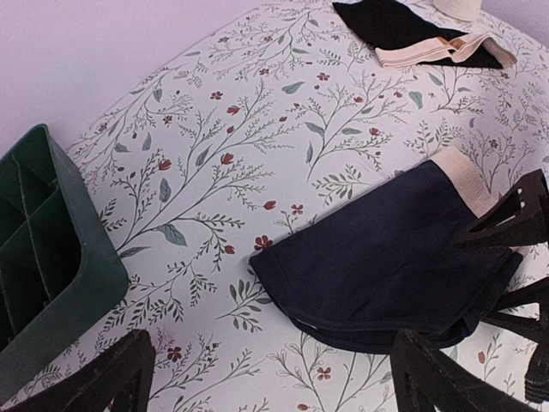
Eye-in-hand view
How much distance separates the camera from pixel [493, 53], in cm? roughly 34.5cm
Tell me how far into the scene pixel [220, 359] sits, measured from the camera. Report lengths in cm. roughly 21.7cm
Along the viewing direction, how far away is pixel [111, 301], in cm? roughly 23.0cm
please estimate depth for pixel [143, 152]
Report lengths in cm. roughly 33.0cm
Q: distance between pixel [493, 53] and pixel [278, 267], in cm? roughly 48.2cm
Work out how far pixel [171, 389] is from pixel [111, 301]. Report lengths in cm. roughly 9.5cm
